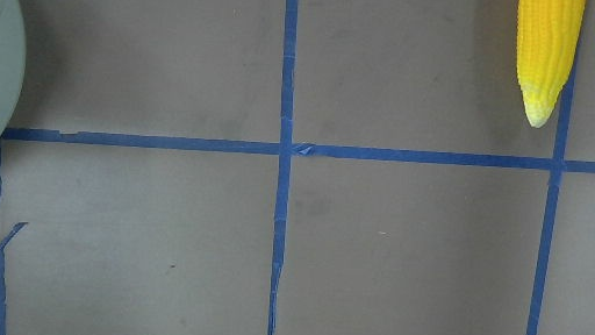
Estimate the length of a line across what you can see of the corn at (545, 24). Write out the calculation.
Real size ≈ 4.4 cm
Edges: (518, 22), (578, 27)
Size in pixels = √((578 - 518)² + (27 - 22)²) = 60 px
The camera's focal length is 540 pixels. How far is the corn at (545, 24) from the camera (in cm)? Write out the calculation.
Depth = focal length · real size / size in pixels = 540 · 4.4 / 60 = 39.6 cm
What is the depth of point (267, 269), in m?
0.482
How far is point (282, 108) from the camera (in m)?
0.454
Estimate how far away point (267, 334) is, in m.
0.494
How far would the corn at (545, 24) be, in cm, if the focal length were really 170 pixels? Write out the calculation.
Depth = focal length · real size / size in pixels = 170 · 4.4 / 60 = 12.5 cm
